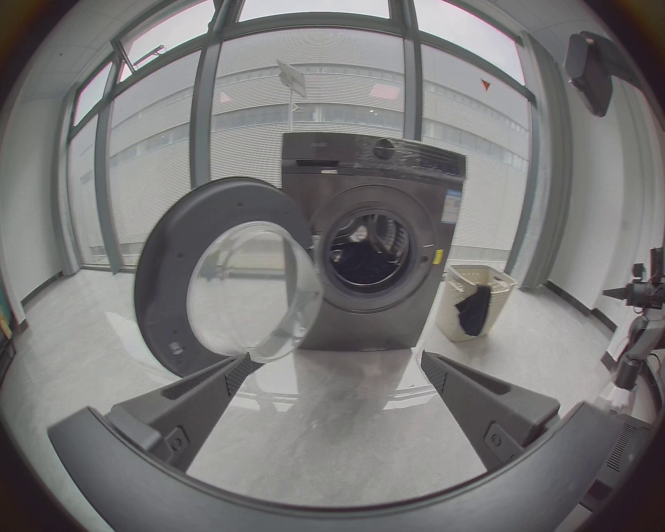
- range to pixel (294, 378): 63.2 cm
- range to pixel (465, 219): 131.0 cm
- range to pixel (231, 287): 30.1 cm
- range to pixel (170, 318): 21.0 cm
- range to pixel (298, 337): 40.5 cm
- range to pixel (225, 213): 26.2 cm
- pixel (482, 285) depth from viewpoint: 64.1 cm
